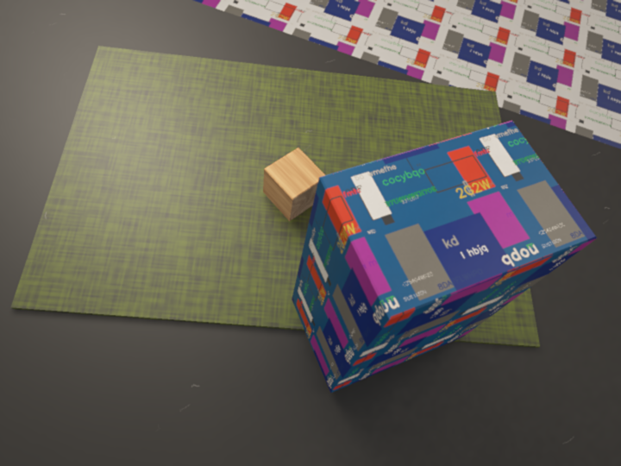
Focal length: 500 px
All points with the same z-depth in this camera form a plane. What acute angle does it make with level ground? Approximately 28 degrees.
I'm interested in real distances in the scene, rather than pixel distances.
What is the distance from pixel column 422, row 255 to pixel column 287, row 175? Approximately 0.177 meters.
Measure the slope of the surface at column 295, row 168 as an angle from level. Approximately 0 degrees.
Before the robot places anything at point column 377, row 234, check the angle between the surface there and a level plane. Approximately 0 degrees.
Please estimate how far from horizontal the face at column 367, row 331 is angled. Approximately 90 degrees.
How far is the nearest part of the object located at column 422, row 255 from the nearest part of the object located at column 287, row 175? Approximately 0.059 meters.
